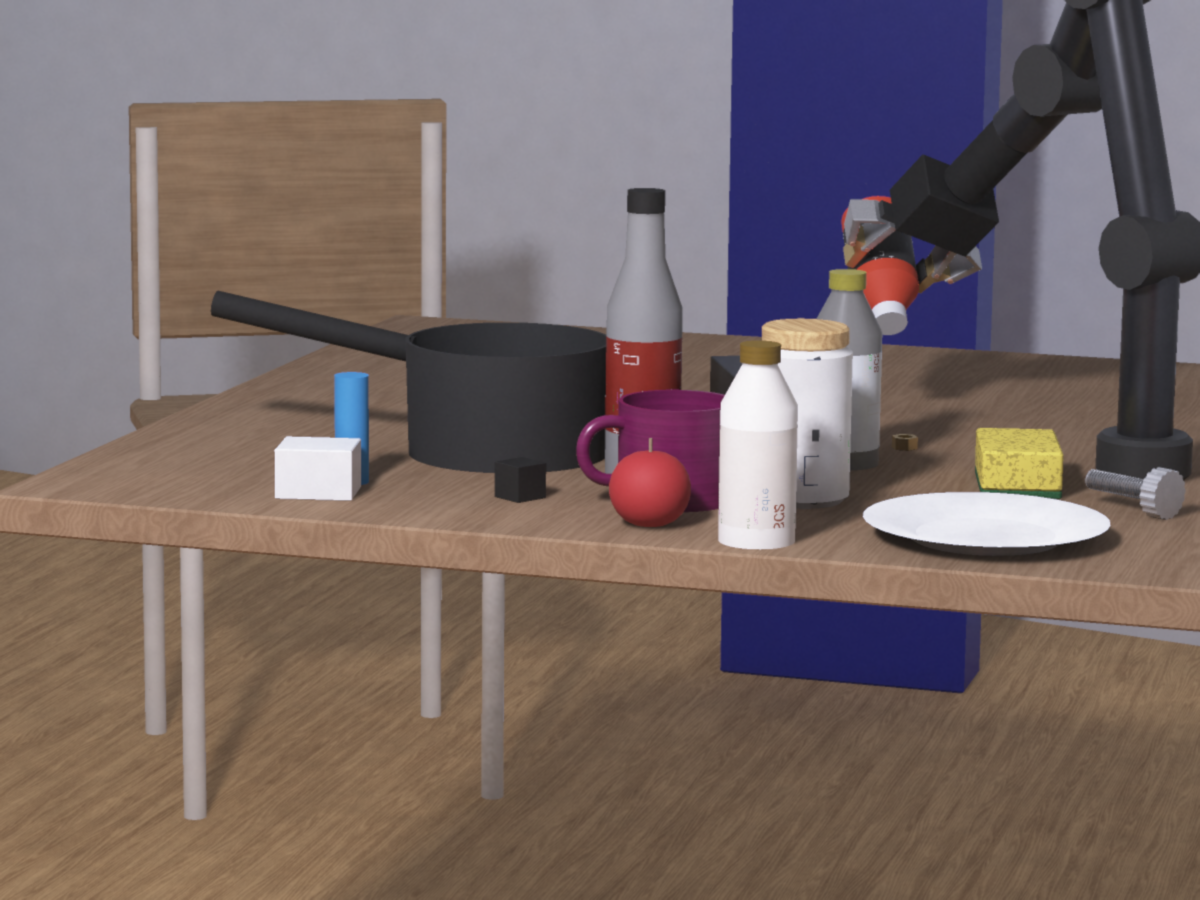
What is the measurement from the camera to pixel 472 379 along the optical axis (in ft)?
8.820

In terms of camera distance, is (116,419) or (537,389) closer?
(537,389)

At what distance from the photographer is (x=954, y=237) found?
2879 mm

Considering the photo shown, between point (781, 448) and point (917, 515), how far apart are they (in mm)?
148

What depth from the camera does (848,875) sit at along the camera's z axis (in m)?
4.006

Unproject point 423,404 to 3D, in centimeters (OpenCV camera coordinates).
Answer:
(-14.3, -3.7, 272.4)

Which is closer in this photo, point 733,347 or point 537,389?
point 537,389

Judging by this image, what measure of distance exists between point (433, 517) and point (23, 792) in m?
1.889

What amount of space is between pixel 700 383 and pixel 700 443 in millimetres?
541

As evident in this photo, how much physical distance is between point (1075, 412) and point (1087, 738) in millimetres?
1670

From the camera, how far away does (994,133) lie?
280.7cm

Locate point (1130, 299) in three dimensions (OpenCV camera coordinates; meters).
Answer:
(0.422, -0.120, 2.679)

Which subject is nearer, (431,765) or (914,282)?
(914,282)

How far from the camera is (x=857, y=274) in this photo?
8.895 ft

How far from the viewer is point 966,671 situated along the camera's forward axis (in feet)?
15.733

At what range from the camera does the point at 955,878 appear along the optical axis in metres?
3.999

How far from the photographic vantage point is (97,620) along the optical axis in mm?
5142
